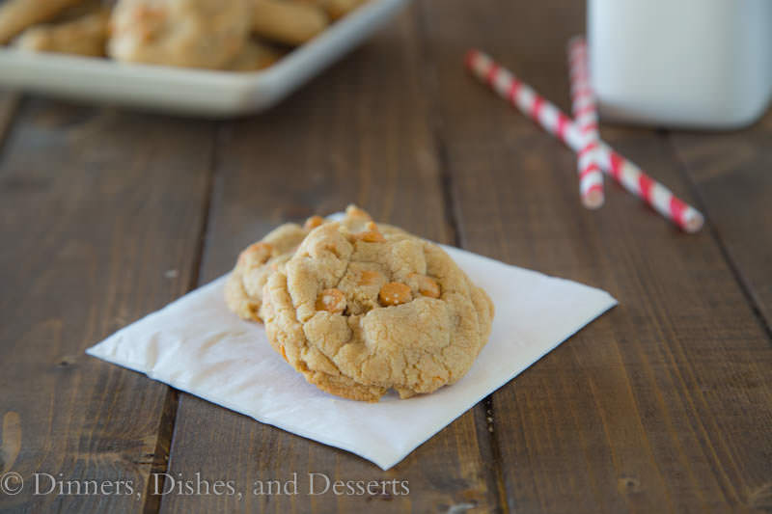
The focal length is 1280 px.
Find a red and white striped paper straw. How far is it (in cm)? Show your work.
Position in the image: (576, 141)
Edges: (466, 56), (700, 228)
Size in the image = √((700 − 466)² + (228 − 56)²) = 290 px
Physical size ≈ 13.2 cm
Distance = focal length × physical size / size in the image = 1280 × 13.2 / 290 = 58.3 cm
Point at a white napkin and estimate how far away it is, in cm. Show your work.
Position in the image: (333, 420)
Edges: (86, 351), (615, 301)
Size in the image = √((615 − 86)² + (351 − 301)²) = 531 px
Physical size ≈ 17.8 cm
Distance = focal length × physical size / size in the image = 1280 × 17.8 / 531 = 42.9 cm
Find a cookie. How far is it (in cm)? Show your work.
Position in the image: (374, 313)
Edges: (262, 294), (488, 331)
Size in the image = √((488 − 262)² + (331 − 294)²) = 229 px
Physical size ≈ 7.4 cm
Distance = focal length × physical size / size in the image = 1280 × 7.4 / 229 = 41.4 cm
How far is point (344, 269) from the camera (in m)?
0.421
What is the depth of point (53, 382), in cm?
43.5
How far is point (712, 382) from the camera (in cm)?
41.9
